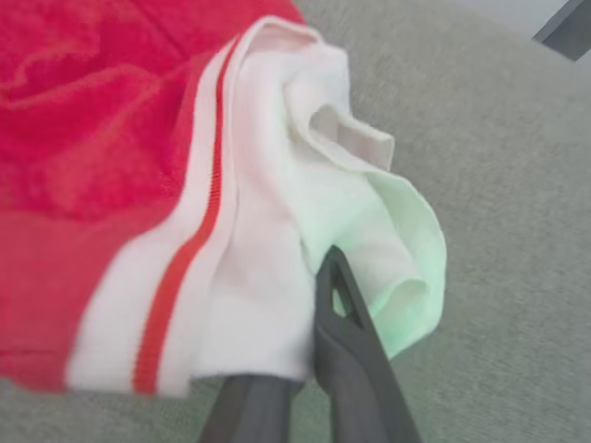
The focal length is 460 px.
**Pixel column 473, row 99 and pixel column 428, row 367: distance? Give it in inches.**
~5.4 inches

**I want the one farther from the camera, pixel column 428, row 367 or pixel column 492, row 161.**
pixel column 492, row 161

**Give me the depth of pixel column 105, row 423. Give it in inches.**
~6.3 inches

